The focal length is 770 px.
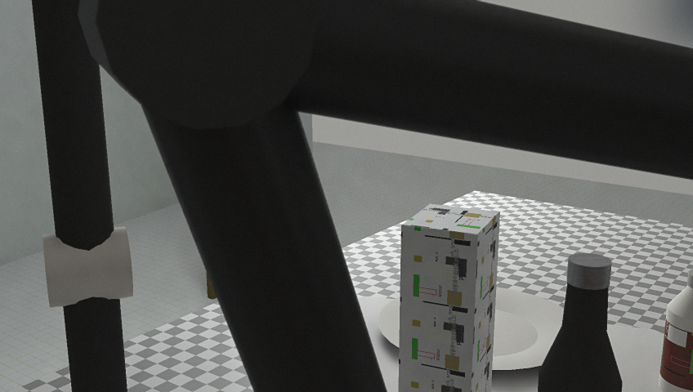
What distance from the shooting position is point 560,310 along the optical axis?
1.008 meters

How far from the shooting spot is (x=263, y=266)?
0.885 ft

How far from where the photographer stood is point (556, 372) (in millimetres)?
561

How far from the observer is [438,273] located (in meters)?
0.710

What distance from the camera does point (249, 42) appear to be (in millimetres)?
237

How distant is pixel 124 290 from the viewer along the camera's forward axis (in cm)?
63.1

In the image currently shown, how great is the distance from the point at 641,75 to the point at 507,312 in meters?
0.783

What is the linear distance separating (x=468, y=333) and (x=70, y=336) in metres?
0.349

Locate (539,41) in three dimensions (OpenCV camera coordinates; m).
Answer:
(0.068, -0.054, 0.270)

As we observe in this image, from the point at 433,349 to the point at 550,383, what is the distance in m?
0.180

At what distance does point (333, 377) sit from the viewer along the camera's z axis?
290 millimetres

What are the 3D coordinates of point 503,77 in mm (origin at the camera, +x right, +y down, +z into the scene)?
(54, -41, 265)

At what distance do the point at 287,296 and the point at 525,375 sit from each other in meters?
0.654

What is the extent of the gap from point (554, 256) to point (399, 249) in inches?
10.04

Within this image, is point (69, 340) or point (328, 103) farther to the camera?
point (69, 340)

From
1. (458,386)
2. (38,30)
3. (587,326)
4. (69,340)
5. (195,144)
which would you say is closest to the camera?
(195,144)

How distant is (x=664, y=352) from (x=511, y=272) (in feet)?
1.250

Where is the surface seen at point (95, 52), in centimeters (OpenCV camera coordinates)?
(-8.5, -4.9, 26.2)

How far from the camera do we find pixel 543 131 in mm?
279

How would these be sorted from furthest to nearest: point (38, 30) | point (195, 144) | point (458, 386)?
point (458, 386) → point (38, 30) → point (195, 144)

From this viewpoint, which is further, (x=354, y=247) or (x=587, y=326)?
(x=354, y=247)

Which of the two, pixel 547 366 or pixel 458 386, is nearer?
pixel 547 366

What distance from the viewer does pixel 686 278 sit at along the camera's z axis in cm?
116.4
